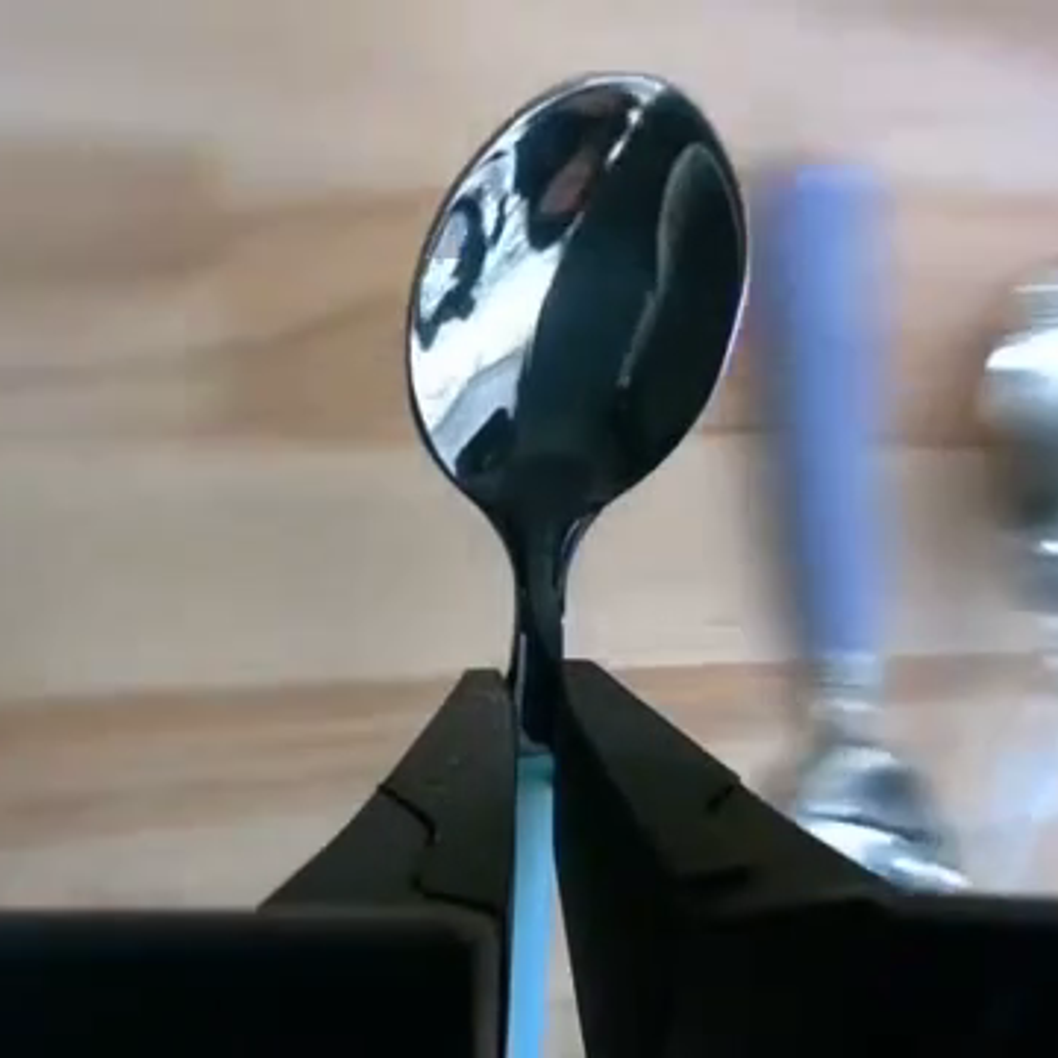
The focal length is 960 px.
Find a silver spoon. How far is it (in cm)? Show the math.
Position in the image: (580, 283)
Edges: (409, 331), (668, 451)
Size in pixels = √((668 - 409)² + (451 - 331)²) = 285 px
Real size ≈ 3.0 cm
Distance from the camera = focal length × real size / size in pixels = 960 × 3.0 / 285 = 10.1 cm
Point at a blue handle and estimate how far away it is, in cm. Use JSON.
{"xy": [821, 263], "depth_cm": 13.9}
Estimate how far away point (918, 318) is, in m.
0.151
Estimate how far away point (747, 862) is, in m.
0.062
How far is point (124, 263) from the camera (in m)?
0.131
